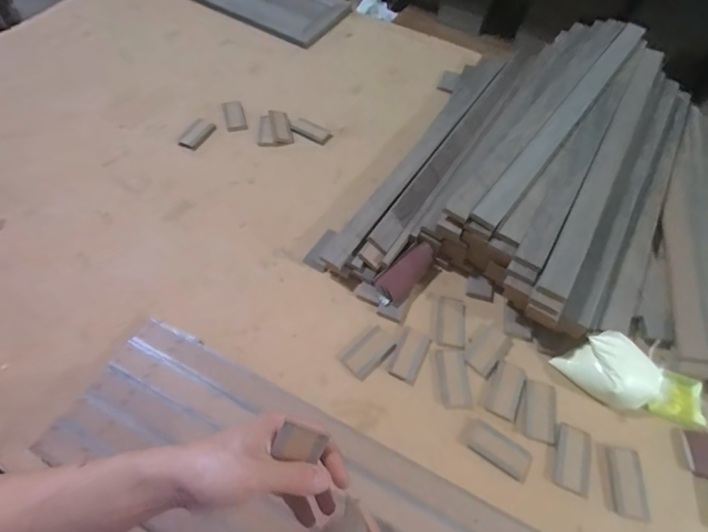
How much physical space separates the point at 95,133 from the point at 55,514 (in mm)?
720

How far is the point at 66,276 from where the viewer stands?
0.60m

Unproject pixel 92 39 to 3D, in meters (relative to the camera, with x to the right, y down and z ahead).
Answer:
(-0.656, -0.566, 0.963)

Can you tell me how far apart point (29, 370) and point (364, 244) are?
509 mm

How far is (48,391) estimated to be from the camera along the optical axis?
20.77 inches

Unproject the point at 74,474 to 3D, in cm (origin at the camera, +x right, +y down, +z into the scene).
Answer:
(-22.1, 16.5, 30.3)

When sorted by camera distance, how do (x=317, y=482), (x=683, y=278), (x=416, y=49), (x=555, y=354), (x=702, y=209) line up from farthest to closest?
1. (x=416, y=49)
2. (x=702, y=209)
3. (x=683, y=278)
4. (x=555, y=354)
5. (x=317, y=482)

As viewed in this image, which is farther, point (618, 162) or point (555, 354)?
point (618, 162)

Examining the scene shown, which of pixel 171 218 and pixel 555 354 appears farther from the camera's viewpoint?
pixel 171 218

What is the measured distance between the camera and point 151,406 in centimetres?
50.2

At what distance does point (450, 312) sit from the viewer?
624mm

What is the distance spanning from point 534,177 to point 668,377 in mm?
357

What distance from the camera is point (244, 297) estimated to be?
2.060 ft

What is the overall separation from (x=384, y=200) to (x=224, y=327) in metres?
0.34

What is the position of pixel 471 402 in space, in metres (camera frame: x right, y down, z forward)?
(0.168, 0.195, 0.549)

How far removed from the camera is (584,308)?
567mm

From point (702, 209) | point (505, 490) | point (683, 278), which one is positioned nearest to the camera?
point (505, 490)

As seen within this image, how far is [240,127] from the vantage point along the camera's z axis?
0.81 m

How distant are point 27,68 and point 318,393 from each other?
3.417 ft

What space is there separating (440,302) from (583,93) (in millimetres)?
504

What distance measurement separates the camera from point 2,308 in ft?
1.85

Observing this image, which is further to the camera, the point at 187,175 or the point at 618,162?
the point at 187,175

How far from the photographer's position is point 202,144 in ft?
2.56
